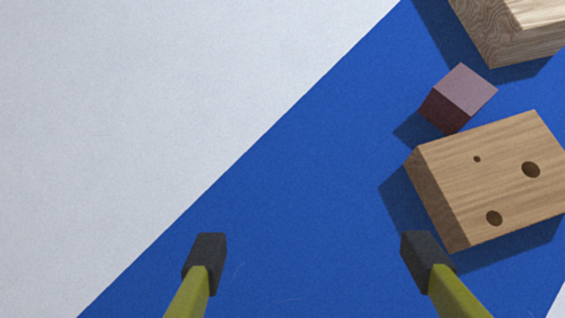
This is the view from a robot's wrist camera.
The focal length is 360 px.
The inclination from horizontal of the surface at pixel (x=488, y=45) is 90°.
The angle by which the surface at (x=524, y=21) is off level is 1°.
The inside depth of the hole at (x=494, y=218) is 0.9 cm.
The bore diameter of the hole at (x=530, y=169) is 1.3 cm.
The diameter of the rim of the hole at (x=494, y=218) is 1.1 cm.
